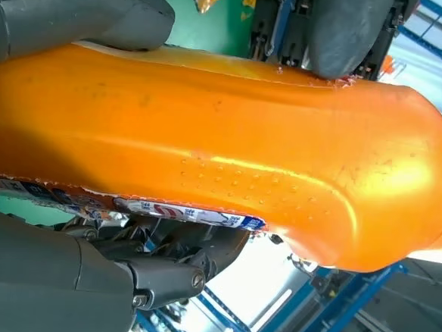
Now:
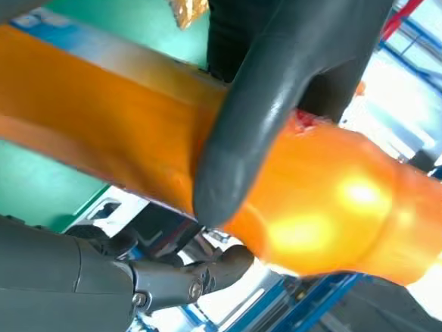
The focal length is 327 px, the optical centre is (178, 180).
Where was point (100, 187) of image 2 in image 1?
hidden
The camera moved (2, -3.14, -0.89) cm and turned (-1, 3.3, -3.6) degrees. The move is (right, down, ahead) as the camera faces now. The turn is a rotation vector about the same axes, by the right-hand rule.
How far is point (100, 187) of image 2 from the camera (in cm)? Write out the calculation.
In image 1: hidden, so can't triangulate
Depth ~ 83.9 cm
